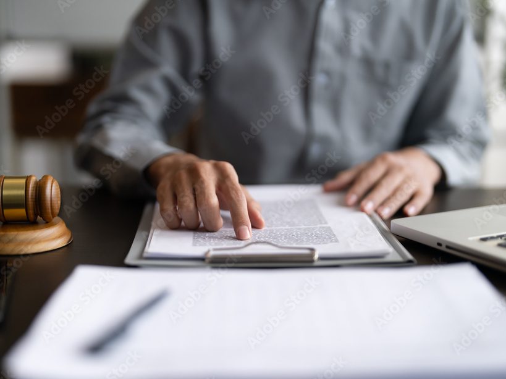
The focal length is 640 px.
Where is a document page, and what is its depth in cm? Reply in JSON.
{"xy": [280, 228], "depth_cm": 60.2}
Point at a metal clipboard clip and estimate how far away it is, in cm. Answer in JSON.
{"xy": [261, 256], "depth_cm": 51.9}
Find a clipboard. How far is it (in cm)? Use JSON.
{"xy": [262, 258], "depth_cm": 52.0}
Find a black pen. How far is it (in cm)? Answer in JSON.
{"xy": [125, 324], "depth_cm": 40.2}
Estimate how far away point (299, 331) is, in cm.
39.4
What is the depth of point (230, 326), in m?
0.40
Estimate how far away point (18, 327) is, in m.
0.43
